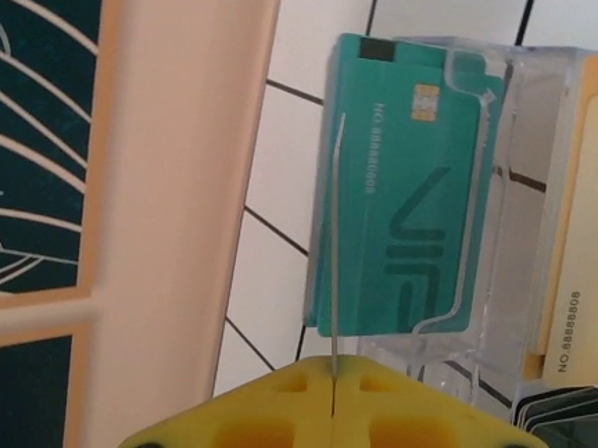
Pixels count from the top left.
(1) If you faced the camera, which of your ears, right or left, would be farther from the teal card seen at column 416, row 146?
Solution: right
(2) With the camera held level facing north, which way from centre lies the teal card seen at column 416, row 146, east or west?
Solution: east
